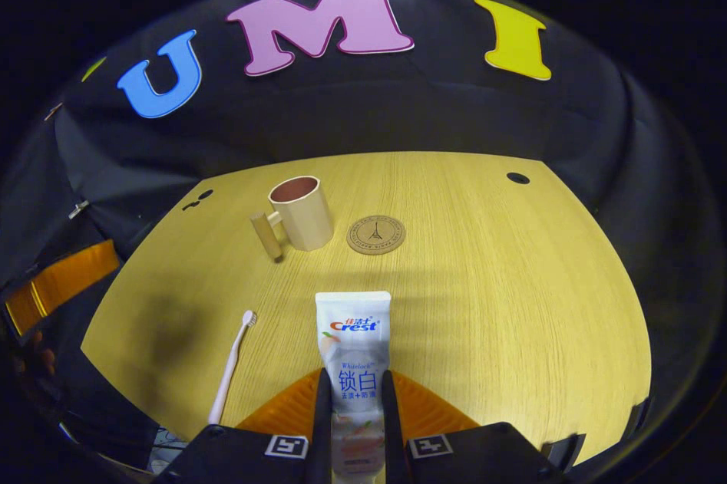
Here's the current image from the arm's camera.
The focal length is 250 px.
farther from camera (the toothpaste vs the cup) ... the cup
the coaster physical width ... 9.3 cm
the coaster depth value ... 39.0 cm
